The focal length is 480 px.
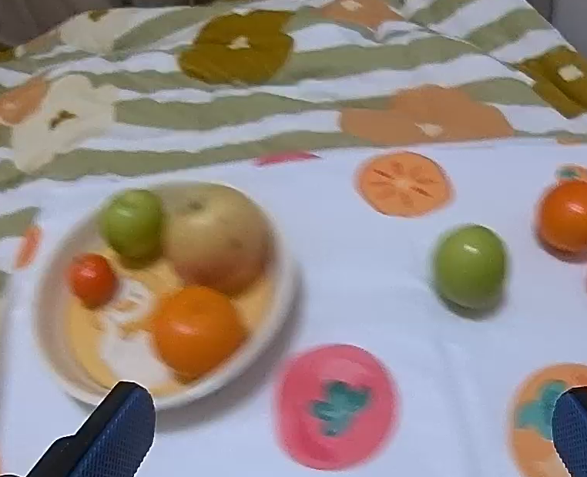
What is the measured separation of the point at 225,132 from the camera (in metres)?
0.797

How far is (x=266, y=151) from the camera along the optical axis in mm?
738

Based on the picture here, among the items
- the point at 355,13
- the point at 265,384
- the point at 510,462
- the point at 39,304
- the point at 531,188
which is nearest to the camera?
the point at 510,462

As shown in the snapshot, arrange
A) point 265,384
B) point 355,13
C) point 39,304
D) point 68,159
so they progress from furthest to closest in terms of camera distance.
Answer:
point 355,13
point 68,159
point 39,304
point 265,384

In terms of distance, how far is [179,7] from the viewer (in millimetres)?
1060

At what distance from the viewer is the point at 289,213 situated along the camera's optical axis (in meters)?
0.389

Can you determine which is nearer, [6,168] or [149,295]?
[149,295]

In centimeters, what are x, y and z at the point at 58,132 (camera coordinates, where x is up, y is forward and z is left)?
(20.6, 83.5, 46.6)

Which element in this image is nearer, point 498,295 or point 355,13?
point 498,295

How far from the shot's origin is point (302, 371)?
294mm

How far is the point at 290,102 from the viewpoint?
818mm

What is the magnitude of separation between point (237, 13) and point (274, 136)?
427mm

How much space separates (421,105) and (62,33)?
1.042m

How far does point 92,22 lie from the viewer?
1126mm

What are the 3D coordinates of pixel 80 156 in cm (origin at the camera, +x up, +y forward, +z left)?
(14.8, 78.6, 38.6)

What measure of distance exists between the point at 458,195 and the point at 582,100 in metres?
0.581

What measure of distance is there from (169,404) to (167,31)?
101.7 cm

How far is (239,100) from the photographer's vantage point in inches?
33.09

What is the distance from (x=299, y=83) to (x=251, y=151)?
20.0 centimetres

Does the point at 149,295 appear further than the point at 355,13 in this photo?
No

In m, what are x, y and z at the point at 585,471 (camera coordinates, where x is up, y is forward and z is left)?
(-0.050, 0.078, -0.061)

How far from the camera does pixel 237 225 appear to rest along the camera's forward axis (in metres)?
0.305

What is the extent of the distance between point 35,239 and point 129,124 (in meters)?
0.464
